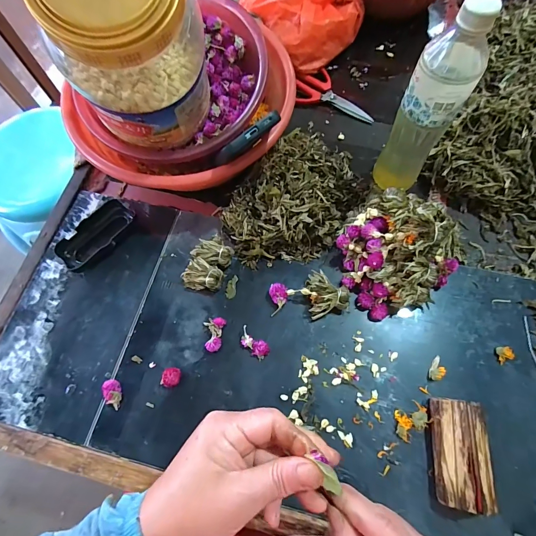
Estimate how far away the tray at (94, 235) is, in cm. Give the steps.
Endpoints: (65, 265), (129, 208)
Actual size ≈ 11.7 cm
Apparent size = √((129 − 65)² + (265 − 208)²) = 86 px
Focal length ≈ 330 px
Distance = focal length × actual size ÷ apparent size = 330 × 11.7 ÷ 86 = 44.9 cm
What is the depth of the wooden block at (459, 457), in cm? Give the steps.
Endpoints: (454, 399), (468, 513)
Actual size ≈ 11.6 cm
Apparent size = √((468 − 454)² + (513 − 399)²) = 115 px
Distance = focal length × actual size ÷ apparent size = 330 × 11.6 ÷ 115 = 33.3 cm
